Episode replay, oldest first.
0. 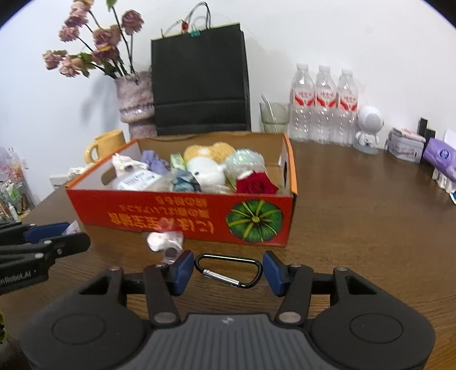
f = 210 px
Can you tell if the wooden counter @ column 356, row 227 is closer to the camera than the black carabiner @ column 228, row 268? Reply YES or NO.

NO

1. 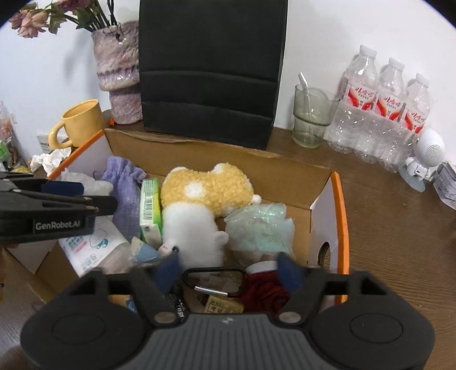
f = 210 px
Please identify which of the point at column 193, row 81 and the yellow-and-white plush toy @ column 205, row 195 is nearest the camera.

The yellow-and-white plush toy @ column 205, row 195

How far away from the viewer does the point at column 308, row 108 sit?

~13.3 in

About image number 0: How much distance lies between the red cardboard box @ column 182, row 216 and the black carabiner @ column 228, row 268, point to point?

~3.1 in

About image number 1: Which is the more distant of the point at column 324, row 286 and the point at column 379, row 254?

The point at column 379, row 254

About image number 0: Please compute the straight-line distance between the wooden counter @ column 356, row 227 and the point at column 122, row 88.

~25.8 in

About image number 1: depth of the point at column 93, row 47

~11.0 in

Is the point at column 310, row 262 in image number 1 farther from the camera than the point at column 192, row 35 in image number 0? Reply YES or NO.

NO

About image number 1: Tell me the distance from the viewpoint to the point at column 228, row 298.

~6.8 in

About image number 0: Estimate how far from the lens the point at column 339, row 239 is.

~9.5 in

